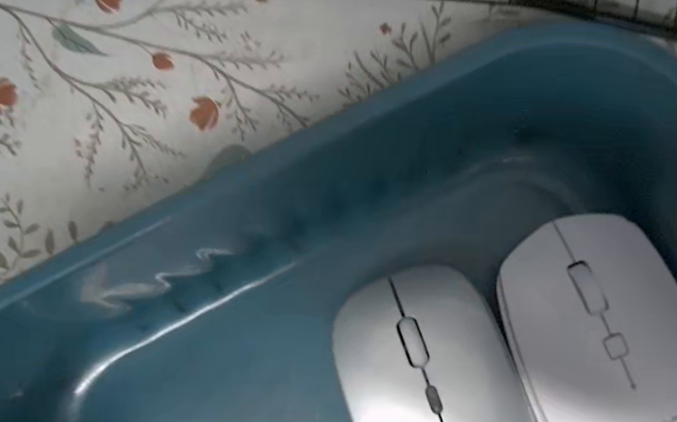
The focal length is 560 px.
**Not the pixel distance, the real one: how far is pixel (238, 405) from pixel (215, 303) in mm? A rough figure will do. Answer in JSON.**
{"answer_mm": 37}

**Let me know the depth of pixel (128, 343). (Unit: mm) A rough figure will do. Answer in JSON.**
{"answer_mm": 215}

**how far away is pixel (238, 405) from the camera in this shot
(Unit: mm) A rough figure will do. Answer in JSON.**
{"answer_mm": 207}

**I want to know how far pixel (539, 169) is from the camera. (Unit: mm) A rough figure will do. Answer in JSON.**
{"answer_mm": 209}

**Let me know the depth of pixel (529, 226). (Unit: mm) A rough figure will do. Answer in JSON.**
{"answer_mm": 205}

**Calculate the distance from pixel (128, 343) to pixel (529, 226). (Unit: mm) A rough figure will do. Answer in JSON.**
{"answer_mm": 156}

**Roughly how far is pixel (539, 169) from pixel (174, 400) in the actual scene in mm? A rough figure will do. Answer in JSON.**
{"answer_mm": 160}

